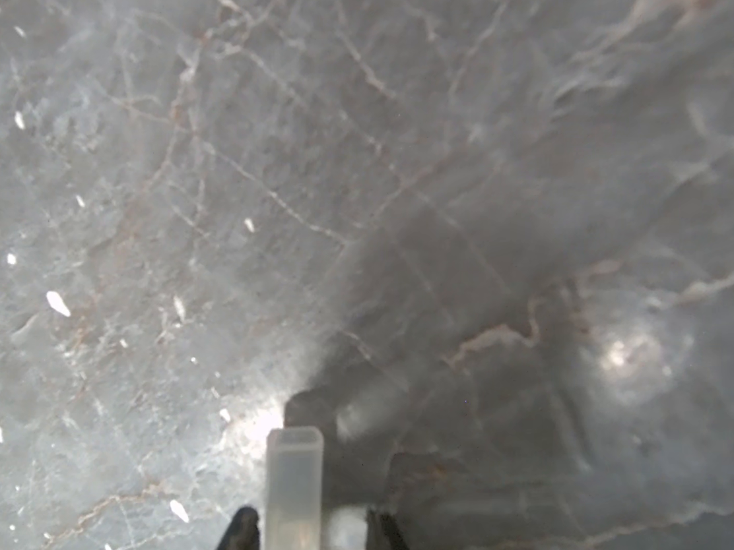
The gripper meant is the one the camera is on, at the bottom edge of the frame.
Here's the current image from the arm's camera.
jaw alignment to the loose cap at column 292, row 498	Left by 0.6 cm, then up by 0.3 cm.
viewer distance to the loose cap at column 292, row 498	9.8 cm.
